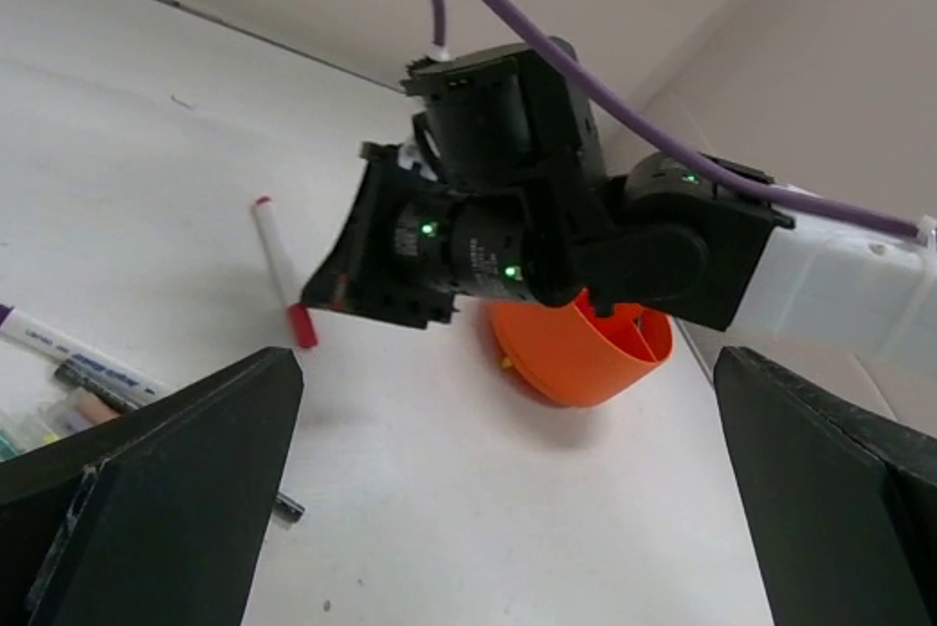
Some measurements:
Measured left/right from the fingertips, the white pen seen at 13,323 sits 9.6 inches to the left.
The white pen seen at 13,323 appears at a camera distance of 13.3 inches.
